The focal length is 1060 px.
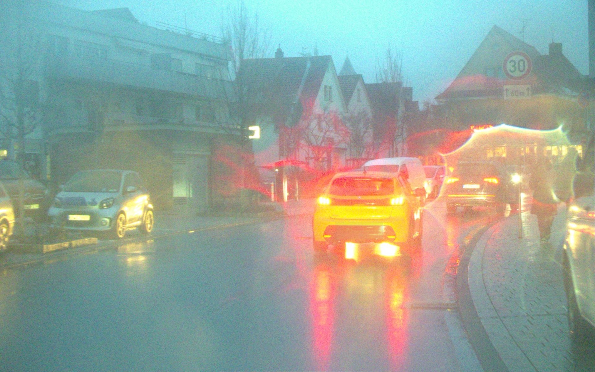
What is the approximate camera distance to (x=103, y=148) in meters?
37.6

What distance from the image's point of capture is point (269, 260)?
57.1 ft

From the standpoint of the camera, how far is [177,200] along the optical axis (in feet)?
120

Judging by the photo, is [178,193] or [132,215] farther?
[178,193]

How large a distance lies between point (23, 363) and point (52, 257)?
424 inches

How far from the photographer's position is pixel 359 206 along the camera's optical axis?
1747 cm

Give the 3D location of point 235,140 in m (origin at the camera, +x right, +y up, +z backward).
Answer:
(-2.29, 1.57, -40.40)

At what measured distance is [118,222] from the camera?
23.2 meters

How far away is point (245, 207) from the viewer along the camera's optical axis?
114ft

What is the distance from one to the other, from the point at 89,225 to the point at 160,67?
42596mm

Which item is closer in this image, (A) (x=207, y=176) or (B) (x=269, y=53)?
(B) (x=269, y=53)

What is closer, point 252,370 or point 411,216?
point 252,370

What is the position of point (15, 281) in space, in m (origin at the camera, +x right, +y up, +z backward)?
(-2.37, -0.84, -8.99)

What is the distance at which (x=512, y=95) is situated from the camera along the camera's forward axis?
68.7 feet

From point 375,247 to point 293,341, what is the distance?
8.26m

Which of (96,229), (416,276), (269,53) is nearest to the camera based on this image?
(416,276)

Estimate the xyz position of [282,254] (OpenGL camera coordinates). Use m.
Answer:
(-0.22, -1.19, -17.43)

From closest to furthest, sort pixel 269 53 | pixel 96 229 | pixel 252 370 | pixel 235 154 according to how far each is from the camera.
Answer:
pixel 252 370 → pixel 96 229 → pixel 269 53 → pixel 235 154

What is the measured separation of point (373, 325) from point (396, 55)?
101ft

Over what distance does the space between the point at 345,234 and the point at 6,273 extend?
929 cm

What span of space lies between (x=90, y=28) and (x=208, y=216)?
28132 mm

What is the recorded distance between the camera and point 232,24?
112 feet

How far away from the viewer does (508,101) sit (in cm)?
2095
